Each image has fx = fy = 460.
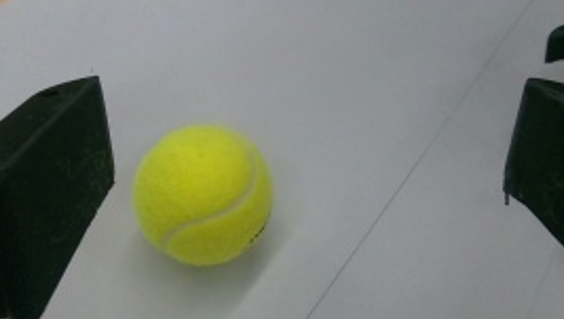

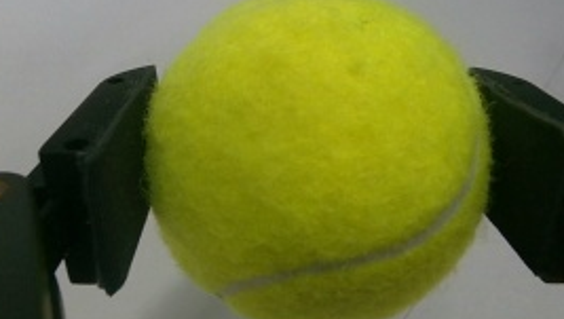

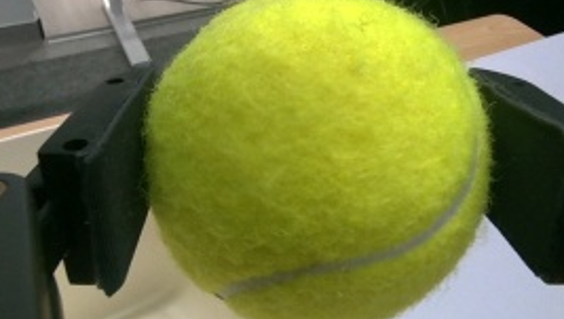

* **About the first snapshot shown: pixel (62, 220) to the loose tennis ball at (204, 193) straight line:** 11.6 centimeters
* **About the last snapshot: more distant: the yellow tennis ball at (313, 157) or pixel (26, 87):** pixel (26, 87)
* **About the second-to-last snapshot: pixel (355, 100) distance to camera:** 7.8 centimeters
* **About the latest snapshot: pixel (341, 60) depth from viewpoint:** 8.0 centimeters
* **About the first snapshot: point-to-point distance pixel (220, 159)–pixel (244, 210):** 2.4 centimeters
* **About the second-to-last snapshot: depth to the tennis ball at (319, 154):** 7.7 centimeters
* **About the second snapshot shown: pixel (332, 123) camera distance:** 7.7 centimeters
